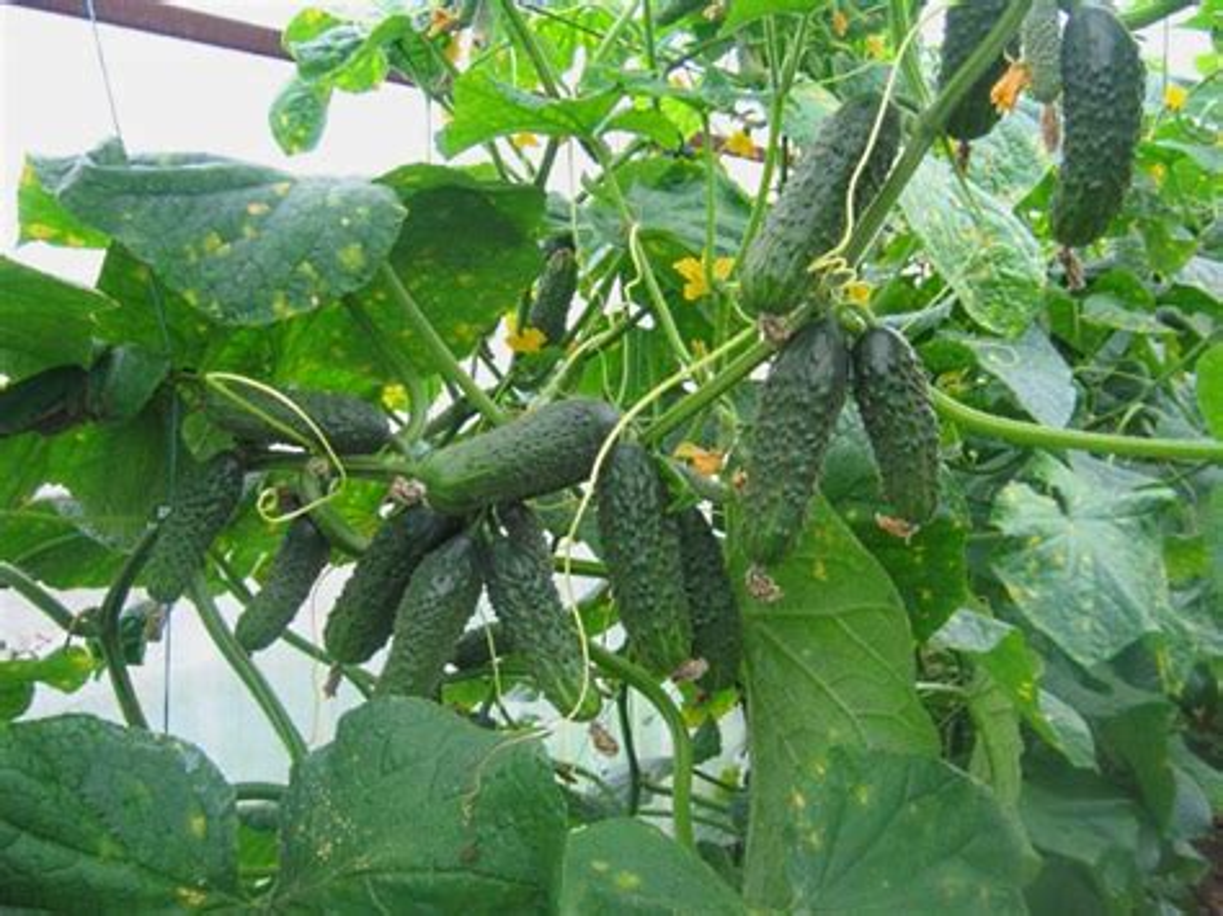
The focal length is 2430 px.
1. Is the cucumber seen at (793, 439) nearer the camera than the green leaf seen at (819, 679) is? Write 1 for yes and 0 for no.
1
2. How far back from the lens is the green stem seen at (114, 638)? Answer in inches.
38.9 inches
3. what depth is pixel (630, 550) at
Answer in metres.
0.871 metres
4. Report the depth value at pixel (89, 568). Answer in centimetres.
115.1 centimetres
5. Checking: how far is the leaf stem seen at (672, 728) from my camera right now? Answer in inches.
37.6 inches
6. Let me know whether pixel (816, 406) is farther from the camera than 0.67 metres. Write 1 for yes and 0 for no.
1
